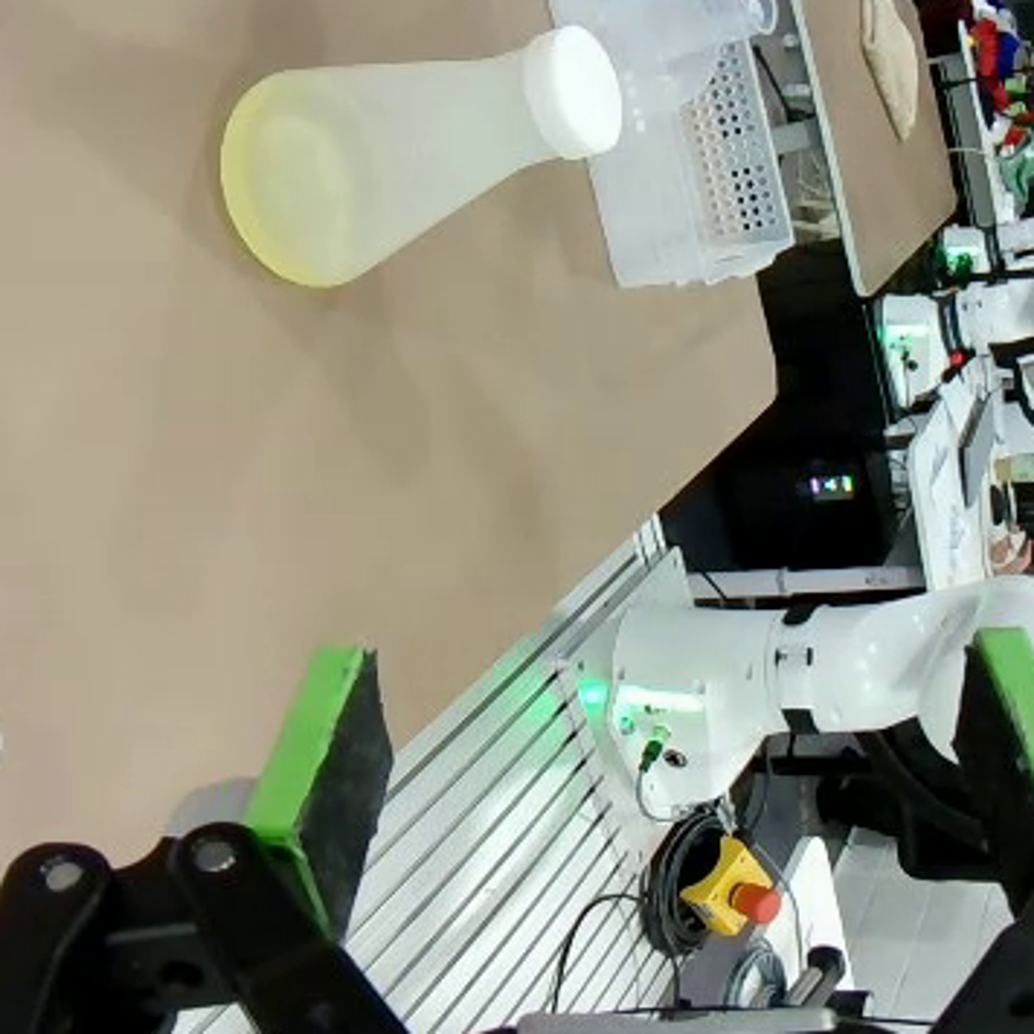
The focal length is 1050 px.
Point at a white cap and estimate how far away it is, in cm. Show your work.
Location: (573, 91)
Endpoints: (557, 31), (588, 155)
Apparent span = √((588 − 557)² + (155 − 31)²) = 128 px
Real span ≈ 5.0 cm
Distance from the camera = focal length × real span ÷ apparent span = 1050 × 5.0 ÷ 128 = 41.0 cm
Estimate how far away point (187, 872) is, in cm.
9.9
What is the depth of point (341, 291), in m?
0.502
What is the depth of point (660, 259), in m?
0.744
